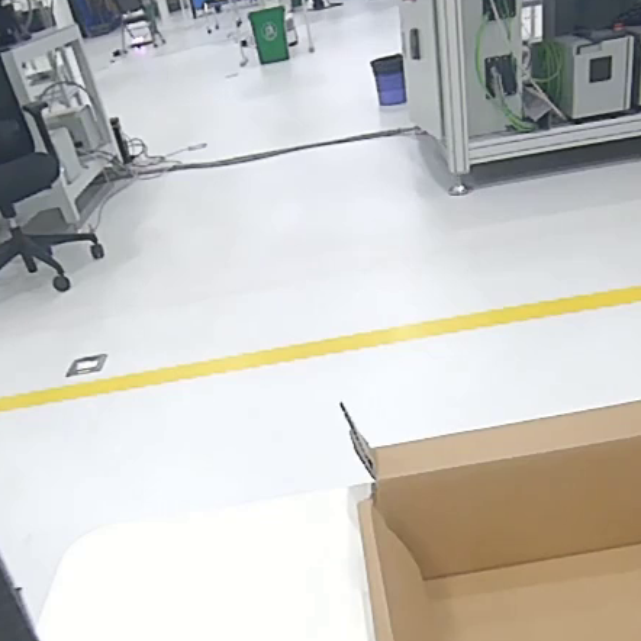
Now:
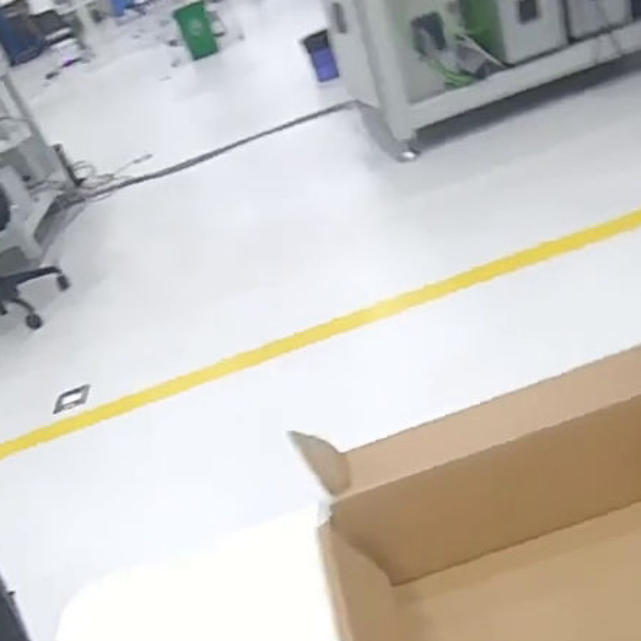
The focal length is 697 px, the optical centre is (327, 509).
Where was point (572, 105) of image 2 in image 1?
[627, 169]
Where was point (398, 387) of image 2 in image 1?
[415, 410]
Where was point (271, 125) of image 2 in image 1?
[329, 137]
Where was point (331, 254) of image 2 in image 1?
[369, 270]
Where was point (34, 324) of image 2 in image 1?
[61, 286]
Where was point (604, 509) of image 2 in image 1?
out of view
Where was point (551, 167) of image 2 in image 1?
[598, 224]
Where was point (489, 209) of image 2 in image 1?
[531, 254]
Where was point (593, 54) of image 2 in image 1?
out of view
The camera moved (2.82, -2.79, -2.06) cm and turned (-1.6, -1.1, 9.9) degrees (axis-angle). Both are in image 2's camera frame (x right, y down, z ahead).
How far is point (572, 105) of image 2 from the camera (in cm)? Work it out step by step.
In image 1: (627, 169)
Lens distortion: too large to triangulate
Depth by eye: about 275.0 cm
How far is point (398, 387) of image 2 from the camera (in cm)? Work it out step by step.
In image 1: (415, 410)
Lens distortion: small
Without the rotation = (415, 410) rotated by (1.6, 1.1, -9.9) degrees = (409, 375)
Disparity in y = 375 - 387 = -12 px
Pixels from centre = 375 - 509 = -134 px
Depth = (focal length * move down - pixels from centre * move ahead) / disparity = (697 * (-2.79) - (-134) * (-2.06)) / (-12) = (-1944.63 - 276.04) / (-12) = -2220.67 / (-12) = 185.1 cm
